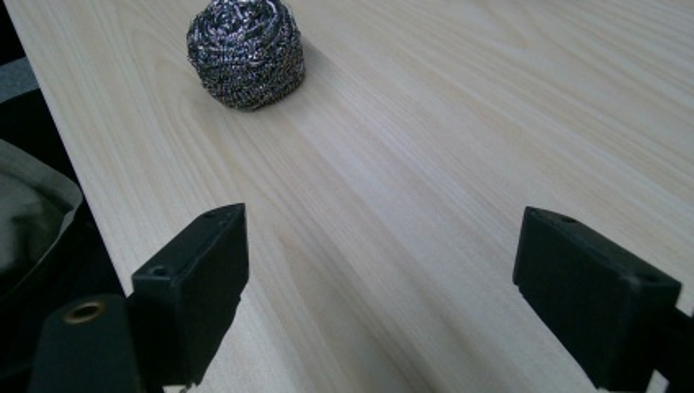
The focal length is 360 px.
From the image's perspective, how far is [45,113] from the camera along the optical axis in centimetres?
33.6

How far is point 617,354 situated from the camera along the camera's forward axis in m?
0.065

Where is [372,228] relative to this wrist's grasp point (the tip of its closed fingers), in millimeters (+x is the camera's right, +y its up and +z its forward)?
(3, -8, 44)

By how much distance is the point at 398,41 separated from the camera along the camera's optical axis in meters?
0.211

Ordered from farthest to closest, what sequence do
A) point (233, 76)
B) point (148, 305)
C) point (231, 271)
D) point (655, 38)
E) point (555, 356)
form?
point (655, 38) → point (233, 76) → point (555, 356) → point (231, 271) → point (148, 305)

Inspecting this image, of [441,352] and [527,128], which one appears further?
[527,128]

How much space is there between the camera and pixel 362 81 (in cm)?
19.9

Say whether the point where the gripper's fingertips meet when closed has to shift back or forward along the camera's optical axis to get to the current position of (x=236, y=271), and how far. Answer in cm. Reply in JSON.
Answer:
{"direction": "back", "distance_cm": 2.6}

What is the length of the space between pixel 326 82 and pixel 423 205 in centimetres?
9.2

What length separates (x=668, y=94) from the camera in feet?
0.574

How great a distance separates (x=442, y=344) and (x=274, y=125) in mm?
132

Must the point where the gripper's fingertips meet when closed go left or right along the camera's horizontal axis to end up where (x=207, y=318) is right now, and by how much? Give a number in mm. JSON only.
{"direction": "left", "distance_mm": 37}

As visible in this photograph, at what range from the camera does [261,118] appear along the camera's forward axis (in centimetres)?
19.3

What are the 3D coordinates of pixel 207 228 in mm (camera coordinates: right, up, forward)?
(-32, -7, 80)

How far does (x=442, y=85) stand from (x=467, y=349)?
0.431 feet

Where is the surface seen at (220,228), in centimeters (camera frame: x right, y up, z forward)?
(-2.8, -0.7, 8.0)

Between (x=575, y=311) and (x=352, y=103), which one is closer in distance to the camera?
(x=575, y=311)

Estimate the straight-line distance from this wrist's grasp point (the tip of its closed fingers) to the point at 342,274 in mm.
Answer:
45

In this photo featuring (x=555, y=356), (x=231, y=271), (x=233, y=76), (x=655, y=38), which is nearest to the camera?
(x=231, y=271)

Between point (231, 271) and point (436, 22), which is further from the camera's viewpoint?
point (436, 22)

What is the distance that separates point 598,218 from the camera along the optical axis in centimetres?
14.9

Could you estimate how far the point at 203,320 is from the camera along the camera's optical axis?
2.76 inches

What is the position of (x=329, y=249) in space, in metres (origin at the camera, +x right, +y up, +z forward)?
(-0.007, -0.023, 0.153)

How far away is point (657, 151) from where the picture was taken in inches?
6.33

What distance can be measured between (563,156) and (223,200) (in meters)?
0.161

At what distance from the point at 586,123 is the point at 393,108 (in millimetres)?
94

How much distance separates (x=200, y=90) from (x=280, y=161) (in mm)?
75
